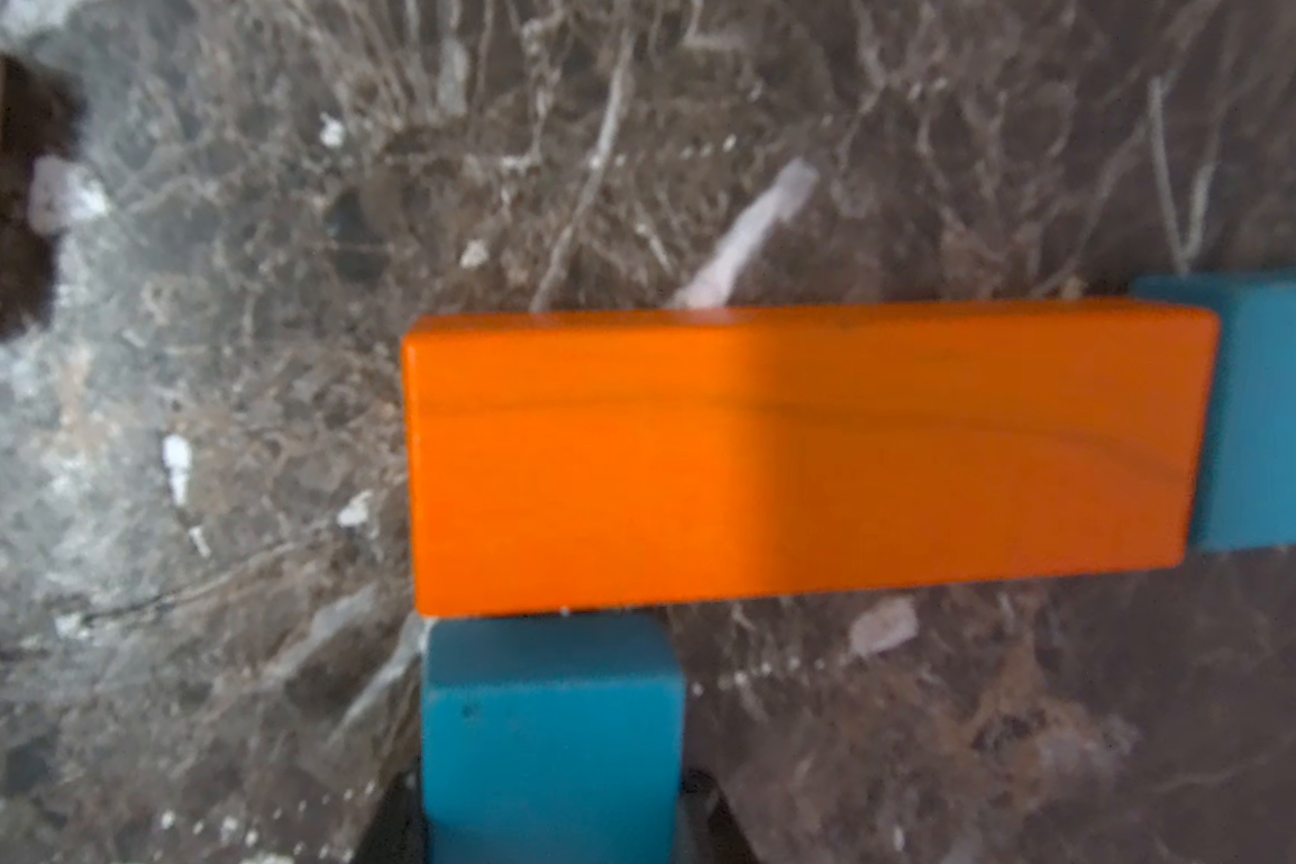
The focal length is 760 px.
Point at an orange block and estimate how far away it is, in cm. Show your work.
Location: (656, 456)
Edges: (410, 467), (1198, 447)
Size in pixels = √((1198 − 410)² + (467 − 447)²) = 788 px
Actual size ≈ 8.7 cm
Distance from the camera = focal length × actual size ÷ size in pixels = 760 × 8.7 ÷ 788 = 8.4 cm
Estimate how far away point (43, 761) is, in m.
0.093
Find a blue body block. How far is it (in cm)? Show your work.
Location: (550, 700)
Edges: (430, 835), (672, 835)
Size in pixels = 672 − 430 = 242 px
Actual size ≈ 2.6 cm
Distance from the camera = focal length × actual size ÷ size in pixels = 760 × 2.6 ÷ 242 = 8.2 cm
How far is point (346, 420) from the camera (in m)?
0.088
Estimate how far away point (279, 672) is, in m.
0.094
